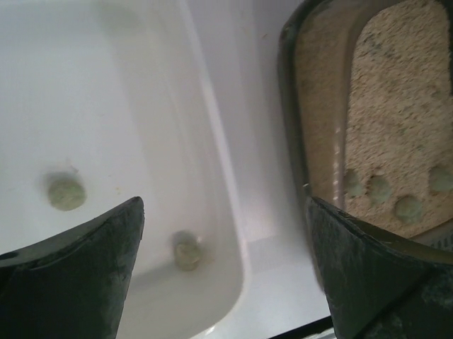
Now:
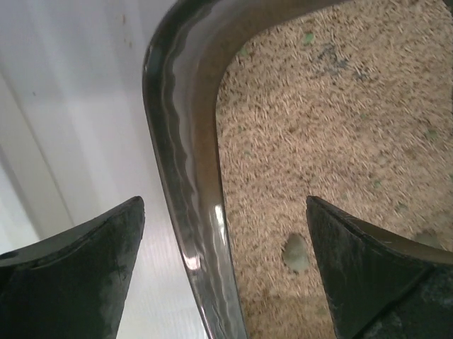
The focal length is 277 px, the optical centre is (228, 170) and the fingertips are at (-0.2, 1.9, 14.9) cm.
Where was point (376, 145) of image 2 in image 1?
[402, 102]
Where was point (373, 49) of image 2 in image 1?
[398, 35]
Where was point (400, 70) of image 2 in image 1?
[416, 50]
